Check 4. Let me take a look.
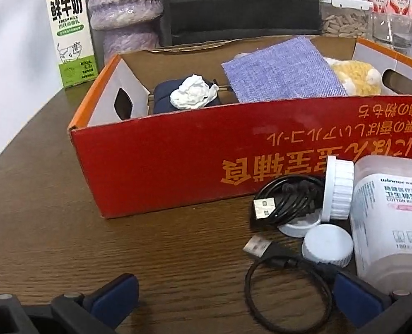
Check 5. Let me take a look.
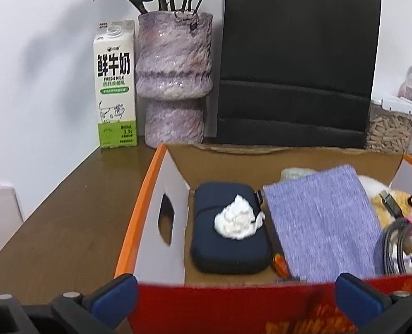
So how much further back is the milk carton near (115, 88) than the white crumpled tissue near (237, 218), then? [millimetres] 264
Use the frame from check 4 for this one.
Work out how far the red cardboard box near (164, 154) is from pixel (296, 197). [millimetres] 83
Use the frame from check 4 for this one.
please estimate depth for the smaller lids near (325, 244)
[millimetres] 156
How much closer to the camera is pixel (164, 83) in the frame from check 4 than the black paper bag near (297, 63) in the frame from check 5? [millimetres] 103
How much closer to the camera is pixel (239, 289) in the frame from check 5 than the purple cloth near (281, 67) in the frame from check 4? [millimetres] 123
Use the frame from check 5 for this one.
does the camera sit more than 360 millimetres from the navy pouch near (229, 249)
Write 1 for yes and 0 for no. 0
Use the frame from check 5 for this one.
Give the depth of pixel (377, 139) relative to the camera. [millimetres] 497
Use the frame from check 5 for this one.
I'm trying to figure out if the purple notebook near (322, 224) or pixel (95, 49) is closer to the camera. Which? purple notebook near (322, 224)
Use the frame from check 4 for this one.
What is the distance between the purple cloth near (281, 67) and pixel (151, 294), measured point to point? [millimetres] 231
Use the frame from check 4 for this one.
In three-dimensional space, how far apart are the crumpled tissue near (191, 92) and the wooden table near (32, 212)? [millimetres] 173
